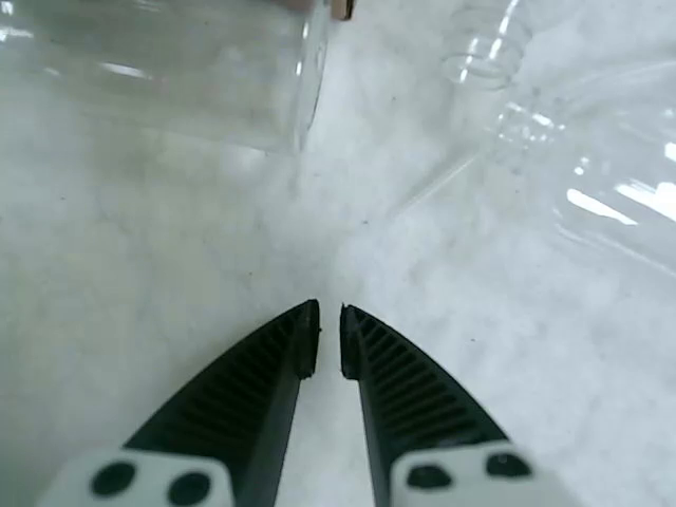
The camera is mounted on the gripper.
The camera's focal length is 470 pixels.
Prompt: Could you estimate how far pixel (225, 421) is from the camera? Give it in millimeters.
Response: 88 mm

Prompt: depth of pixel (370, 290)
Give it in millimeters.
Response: 142 mm

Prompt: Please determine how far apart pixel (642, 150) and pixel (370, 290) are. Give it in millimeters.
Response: 91 mm

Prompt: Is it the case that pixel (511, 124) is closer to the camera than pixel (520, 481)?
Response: No

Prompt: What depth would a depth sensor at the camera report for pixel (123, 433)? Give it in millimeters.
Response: 141 mm

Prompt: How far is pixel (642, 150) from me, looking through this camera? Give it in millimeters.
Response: 143 mm

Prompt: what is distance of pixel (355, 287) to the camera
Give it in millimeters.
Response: 141 mm

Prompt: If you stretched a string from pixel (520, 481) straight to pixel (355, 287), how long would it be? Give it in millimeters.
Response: 78 mm

